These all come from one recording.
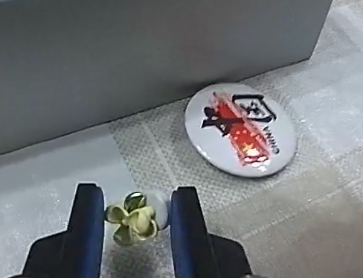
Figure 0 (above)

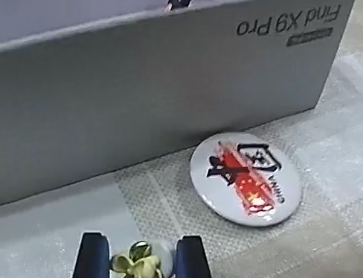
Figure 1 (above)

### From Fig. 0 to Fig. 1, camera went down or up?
up

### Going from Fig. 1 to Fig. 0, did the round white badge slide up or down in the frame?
up

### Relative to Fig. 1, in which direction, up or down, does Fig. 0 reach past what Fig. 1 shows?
down

